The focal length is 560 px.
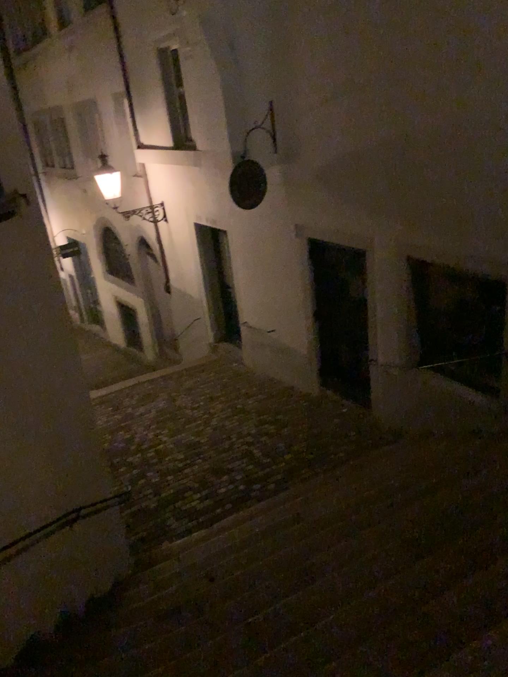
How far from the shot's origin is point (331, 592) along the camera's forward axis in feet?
9.64

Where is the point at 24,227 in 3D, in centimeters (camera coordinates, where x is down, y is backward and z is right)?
(-64, -346, -142)

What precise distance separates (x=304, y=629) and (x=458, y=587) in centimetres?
73

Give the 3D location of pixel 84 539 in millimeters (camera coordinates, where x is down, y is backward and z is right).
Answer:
(1491, -4000, -1202)

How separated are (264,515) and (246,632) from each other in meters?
1.93

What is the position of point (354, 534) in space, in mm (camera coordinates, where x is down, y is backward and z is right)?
(1345, -3703, 674)

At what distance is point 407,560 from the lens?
299 centimetres

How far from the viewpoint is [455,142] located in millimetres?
4617

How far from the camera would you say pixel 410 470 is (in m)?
4.74

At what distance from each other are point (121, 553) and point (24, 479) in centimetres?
151

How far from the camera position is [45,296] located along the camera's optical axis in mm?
3596

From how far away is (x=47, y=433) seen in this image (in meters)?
3.62

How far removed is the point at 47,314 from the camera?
11.9ft

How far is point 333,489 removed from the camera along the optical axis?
4.93 metres

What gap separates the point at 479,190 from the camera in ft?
15.3

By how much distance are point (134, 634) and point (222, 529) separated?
159cm

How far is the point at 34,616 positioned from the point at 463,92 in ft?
15.6
